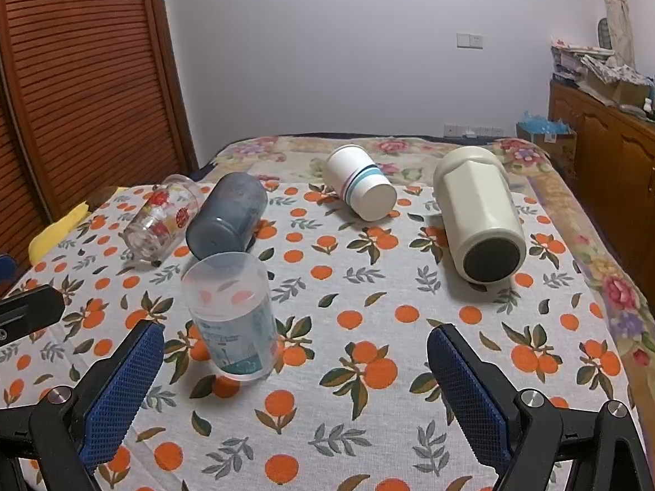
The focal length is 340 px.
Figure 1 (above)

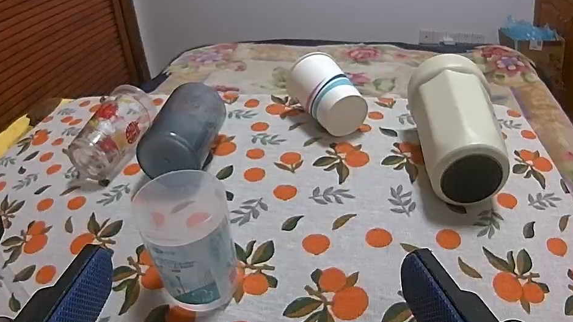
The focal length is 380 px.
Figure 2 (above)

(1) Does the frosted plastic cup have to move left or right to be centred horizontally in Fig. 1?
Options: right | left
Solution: right
